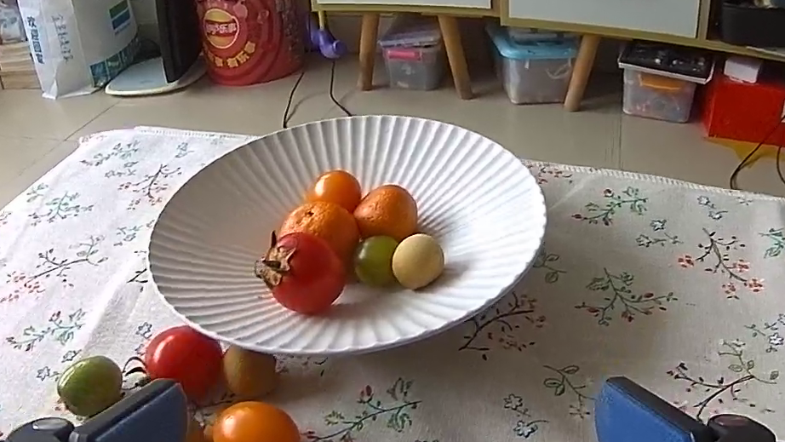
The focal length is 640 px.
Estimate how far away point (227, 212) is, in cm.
36.8
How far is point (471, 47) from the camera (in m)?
1.271
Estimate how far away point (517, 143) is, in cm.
115.0
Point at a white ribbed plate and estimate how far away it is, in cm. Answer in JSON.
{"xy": [479, 185], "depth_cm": 36.2}
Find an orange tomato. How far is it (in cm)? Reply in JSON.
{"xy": [257, 439], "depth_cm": 24.2}
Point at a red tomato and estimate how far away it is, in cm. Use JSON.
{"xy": [308, 271], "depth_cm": 28.8}
